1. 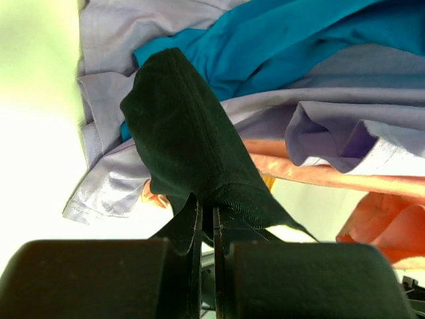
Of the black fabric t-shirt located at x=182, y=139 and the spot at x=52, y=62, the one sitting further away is the spot at x=52, y=62.
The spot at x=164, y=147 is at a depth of 143 mm.
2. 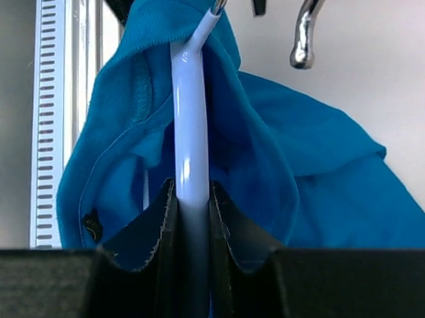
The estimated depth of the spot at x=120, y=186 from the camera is 176 mm.
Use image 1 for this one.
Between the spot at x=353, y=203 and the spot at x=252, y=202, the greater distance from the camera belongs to the spot at x=353, y=203.
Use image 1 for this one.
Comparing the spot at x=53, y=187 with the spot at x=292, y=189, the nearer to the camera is the spot at x=53, y=187.
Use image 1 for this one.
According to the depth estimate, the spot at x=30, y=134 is 241 mm from the camera.
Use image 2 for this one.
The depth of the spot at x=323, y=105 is 374 mm.
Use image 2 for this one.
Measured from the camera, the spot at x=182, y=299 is 116 mm away.
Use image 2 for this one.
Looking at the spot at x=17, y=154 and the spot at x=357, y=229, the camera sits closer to the spot at x=357, y=229.
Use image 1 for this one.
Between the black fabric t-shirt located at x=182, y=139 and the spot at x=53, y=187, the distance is 206 mm.
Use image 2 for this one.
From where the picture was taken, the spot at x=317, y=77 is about 404 mm away.
